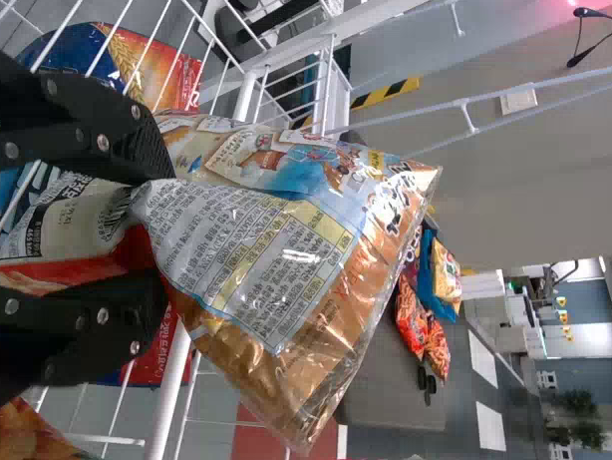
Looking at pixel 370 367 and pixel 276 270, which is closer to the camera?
pixel 276 270

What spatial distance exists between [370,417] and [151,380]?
0.762 meters

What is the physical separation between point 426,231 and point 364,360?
21.54 inches

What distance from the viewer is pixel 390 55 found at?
1857mm

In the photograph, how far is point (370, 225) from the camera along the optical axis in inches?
5.22

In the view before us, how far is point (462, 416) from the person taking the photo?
411.4 centimetres

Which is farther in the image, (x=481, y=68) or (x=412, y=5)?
(x=481, y=68)

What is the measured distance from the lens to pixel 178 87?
316mm

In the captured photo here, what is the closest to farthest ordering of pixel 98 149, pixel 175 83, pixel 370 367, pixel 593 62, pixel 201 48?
pixel 98 149, pixel 175 83, pixel 370 367, pixel 593 62, pixel 201 48

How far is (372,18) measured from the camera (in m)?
0.342

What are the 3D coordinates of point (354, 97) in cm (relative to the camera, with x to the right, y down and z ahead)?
(24.6, -67.5, 198.6)

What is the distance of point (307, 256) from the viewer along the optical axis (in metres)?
0.125

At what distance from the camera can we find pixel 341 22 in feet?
1.151

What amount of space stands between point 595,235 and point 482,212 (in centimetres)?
48.1

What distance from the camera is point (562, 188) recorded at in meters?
1.357

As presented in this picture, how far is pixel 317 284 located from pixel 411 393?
3.667ft

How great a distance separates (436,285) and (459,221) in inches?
18.85

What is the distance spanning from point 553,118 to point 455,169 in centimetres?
35.5

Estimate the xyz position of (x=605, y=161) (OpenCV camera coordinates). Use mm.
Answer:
(951, -219, 1228)

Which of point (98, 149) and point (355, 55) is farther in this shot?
point (355, 55)

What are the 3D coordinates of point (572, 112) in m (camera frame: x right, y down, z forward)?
(0.884, -0.391, 1.281)

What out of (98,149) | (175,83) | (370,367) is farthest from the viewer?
(370,367)

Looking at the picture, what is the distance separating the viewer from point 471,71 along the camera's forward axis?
1.641 m
